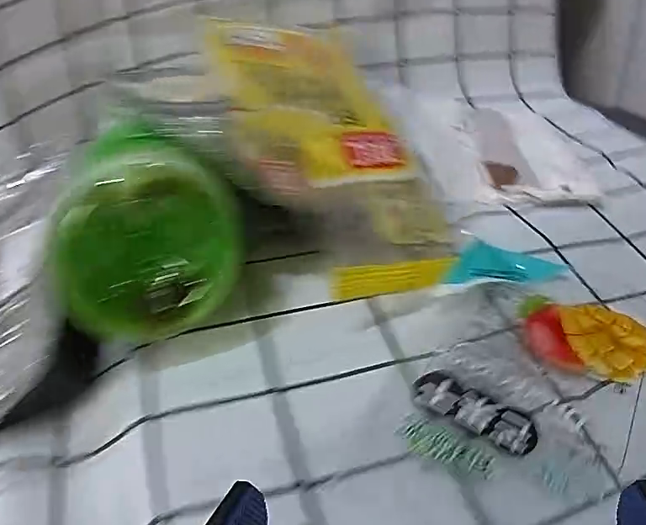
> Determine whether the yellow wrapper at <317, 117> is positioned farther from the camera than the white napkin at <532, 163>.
No.
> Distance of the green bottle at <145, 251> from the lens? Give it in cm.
Close to 16.9 cm.
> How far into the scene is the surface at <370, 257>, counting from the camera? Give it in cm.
22.2 cm from the camera.
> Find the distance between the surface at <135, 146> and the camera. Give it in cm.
The depth is 17.2 cm.
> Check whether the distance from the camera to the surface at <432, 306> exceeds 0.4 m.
No.
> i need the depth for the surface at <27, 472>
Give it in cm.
The surface at <27, 472> sits about 16.4 cm away.
